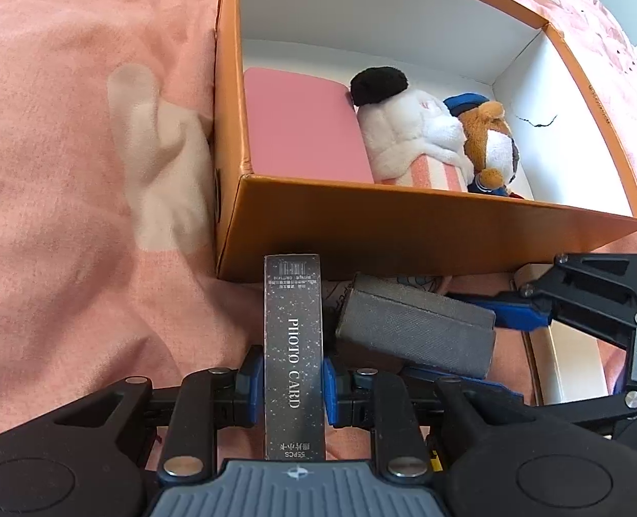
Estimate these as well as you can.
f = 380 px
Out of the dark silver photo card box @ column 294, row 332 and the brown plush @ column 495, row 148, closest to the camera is the dark silver photo card box.
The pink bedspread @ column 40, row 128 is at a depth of 0.103 metres.
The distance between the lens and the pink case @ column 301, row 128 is 0.195 metres.
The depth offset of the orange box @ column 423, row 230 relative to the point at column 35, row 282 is 0.068 metres.
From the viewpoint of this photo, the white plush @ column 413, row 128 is 0.204 metres away.
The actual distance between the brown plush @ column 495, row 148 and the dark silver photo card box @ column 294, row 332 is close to 0.187 metres.
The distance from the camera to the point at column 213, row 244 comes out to 0.192 metres.
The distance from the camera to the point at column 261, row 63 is 0.270 metres.
